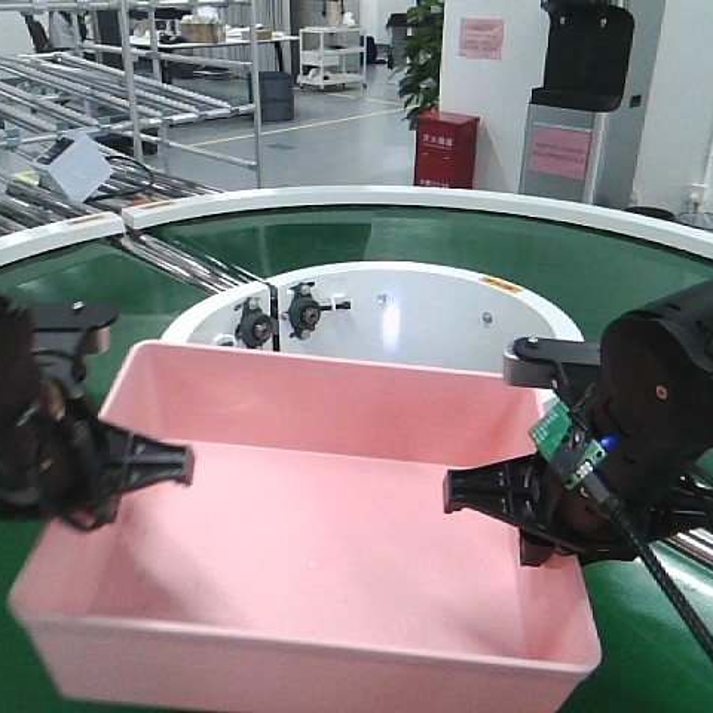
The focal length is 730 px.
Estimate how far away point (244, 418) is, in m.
0.63
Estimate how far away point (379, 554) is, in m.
0.56
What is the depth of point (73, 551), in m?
0.45
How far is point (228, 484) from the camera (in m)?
0.60
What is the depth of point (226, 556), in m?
0.55
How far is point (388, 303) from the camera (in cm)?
136.7
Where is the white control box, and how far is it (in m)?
(69, 161), 1.992 m
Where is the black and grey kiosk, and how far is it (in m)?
(580, 138), 3.313 m
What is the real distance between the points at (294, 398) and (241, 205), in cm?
122.9
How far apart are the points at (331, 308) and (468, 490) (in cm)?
93.3
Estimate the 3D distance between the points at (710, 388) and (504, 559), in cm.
32.2
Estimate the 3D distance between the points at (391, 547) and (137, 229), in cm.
128.8
